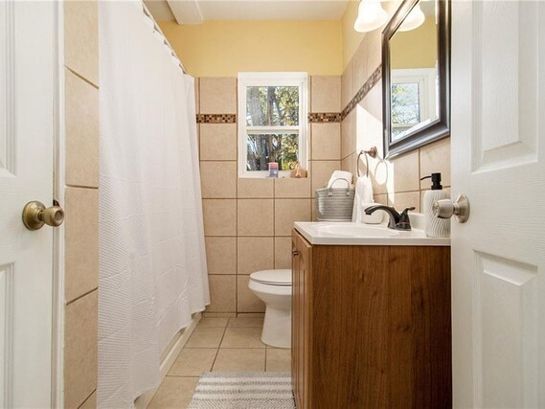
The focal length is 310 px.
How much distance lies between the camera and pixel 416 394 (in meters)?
0.80

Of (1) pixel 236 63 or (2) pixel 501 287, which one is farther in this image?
(1) pixel 236 63

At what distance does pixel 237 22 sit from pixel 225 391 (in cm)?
257

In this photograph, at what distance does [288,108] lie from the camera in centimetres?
259

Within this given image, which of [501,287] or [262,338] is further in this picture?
[262,338]

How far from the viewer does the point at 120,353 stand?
1.01 meters

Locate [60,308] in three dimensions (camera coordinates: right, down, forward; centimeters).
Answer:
(-50, 25, 70)

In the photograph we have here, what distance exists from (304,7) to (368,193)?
1566 mm

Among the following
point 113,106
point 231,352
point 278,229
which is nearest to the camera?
point 113,106

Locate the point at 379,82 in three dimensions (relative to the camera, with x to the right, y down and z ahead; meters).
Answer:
(0.56, -0.63, 1.61)

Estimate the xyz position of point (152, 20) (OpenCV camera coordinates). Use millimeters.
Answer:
(-592, -908, 1484)

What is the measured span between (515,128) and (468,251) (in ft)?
0.84

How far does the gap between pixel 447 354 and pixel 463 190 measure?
0.44 metres

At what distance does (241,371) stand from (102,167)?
4.24ft

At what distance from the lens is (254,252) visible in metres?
2.44

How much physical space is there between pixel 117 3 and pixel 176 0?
1.25 m

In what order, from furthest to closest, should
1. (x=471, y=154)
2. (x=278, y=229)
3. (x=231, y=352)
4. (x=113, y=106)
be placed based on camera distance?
(x=278, y=229), (x=231, y=352), (x=113, y=106), (x=471, y=154)

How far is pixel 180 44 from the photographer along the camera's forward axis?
2.46m

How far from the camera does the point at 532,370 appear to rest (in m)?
0.48

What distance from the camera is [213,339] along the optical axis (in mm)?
2048

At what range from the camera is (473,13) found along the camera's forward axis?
634mm

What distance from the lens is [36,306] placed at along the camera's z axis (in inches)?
24.7

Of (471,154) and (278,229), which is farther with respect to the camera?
(278,229)
